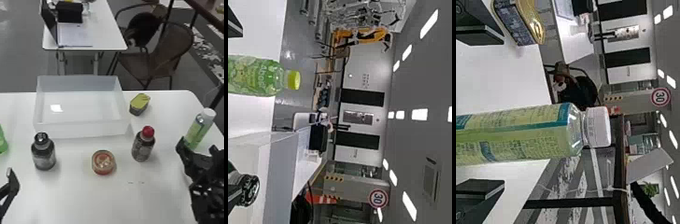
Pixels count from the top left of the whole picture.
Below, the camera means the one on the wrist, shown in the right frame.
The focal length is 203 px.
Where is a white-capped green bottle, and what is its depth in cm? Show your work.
Location: (501, 135)
Endpoints: (518, 110), (522, 160)
Size in pixels = sqrt((522 - 518)^2 + (160 - 110)^2) = 50 px
Actual size: about 4.9 cm
Depth = focal length * actual size / size in pixels = 203 * 4.9 / 50 = 19.9 cm
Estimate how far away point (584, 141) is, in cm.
19.3
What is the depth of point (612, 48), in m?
7.636
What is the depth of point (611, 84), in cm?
805.5
